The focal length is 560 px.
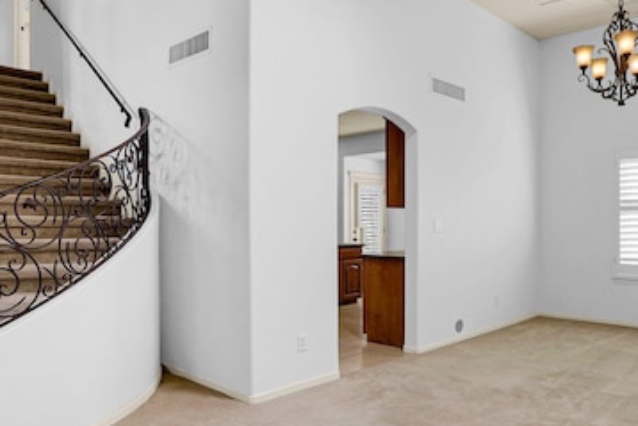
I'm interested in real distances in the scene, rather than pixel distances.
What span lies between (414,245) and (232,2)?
9.10 feet

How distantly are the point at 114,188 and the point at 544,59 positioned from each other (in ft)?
19.1

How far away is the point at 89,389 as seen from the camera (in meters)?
3.58

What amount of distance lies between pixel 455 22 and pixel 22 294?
4.90 meters

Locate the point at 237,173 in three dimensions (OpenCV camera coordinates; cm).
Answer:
(-59, -29, 421)

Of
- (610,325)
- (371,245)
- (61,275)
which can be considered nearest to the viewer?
(61,275)

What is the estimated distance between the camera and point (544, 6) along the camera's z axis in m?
6.43

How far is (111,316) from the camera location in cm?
378

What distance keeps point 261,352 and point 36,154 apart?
3492 mm

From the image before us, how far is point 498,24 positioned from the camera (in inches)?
266

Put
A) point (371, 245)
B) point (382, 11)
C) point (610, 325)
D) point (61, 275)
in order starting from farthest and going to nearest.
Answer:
1. point (371, 245)
2. point (610, 325)
3. point (382, 11)
4. point (61, 275)

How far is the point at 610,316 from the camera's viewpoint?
6808 millimetres

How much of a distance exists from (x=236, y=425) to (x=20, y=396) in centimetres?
127

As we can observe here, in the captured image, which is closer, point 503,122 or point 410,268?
point 410,268

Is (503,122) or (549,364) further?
(503,122)

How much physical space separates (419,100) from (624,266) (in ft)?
11.6

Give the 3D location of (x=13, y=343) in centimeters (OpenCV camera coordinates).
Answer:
(-166, 71, 316)

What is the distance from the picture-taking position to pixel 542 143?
7513 millimetres

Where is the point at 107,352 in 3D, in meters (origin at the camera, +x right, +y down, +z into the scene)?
(-1.37, 0.91, 3.74)

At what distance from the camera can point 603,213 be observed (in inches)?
272

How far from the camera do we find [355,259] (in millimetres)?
8900

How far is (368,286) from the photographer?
6102 millimetres
